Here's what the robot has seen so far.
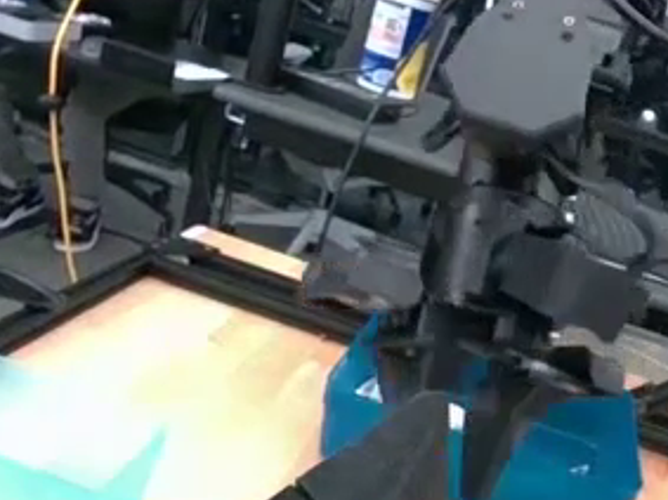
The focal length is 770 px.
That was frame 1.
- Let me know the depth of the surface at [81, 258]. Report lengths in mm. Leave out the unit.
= 2947
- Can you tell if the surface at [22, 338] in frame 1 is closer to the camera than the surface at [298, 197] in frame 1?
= yes
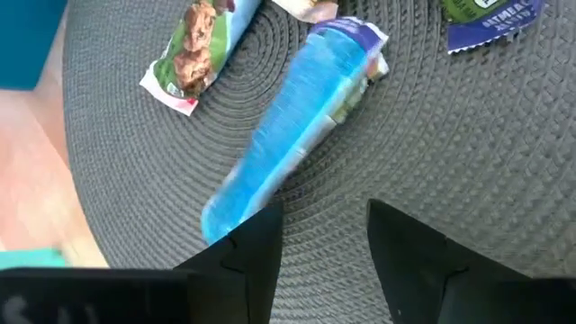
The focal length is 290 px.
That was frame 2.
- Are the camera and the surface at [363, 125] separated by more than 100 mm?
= yes
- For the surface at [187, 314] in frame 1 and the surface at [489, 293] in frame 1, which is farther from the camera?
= surface at [187, 314] in frame 1
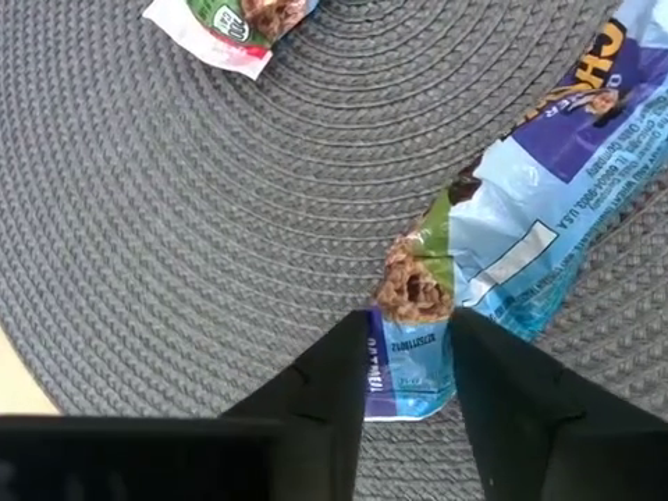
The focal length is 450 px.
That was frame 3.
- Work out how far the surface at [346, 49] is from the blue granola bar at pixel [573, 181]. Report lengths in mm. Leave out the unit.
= 72
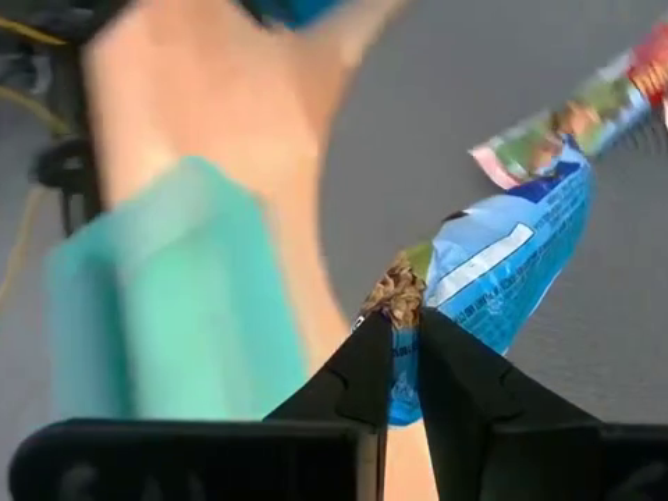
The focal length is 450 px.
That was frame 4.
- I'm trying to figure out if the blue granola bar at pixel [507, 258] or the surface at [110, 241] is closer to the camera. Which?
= blue granola bar at pixel [507, 258]
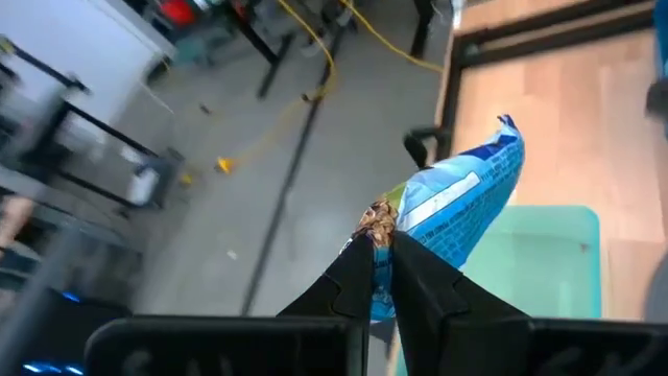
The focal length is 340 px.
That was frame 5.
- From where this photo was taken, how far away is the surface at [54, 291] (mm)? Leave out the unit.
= 2201
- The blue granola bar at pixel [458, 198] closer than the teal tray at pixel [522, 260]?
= yes
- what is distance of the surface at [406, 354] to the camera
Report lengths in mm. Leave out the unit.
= 80
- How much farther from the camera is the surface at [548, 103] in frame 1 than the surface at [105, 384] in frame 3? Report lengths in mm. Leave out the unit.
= 163
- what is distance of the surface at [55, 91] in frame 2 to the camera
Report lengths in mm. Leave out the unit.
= 260
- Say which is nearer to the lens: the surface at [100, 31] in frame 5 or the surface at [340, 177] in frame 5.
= surface at [340, 177] in frame 5
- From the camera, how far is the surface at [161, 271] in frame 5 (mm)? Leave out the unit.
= 2525
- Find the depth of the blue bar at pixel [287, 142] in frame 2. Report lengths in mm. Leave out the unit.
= 115
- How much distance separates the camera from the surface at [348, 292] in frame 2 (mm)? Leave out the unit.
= 132
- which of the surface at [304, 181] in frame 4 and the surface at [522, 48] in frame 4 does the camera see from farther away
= surface at [304, 181] in frame 4
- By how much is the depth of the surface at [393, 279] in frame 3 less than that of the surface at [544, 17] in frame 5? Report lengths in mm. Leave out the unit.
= 458
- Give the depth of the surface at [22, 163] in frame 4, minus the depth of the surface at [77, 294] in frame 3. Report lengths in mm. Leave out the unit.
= 2310
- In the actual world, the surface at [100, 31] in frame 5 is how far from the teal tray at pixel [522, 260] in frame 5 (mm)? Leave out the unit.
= 5488
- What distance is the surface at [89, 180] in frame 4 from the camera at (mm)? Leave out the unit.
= 491
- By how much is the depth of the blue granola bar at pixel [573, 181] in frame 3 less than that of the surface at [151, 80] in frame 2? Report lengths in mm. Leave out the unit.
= 77
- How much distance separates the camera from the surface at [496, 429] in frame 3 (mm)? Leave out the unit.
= 76
